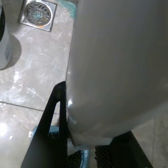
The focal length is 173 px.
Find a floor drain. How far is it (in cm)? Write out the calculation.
Pixel: (37, 11)
Edge pixels: (20, 9), (53, 17)
Size in pixels = √((53 - 20)² + (17 - 9)²) = 34 px
Real size ≈ 10.0 cm
Depth = focal length × real size / size in pixels = 173 × 10.0 / 34 = 50.9 cm
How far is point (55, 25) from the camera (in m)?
0.523
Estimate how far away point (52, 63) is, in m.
0.500
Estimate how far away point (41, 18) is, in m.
0.516
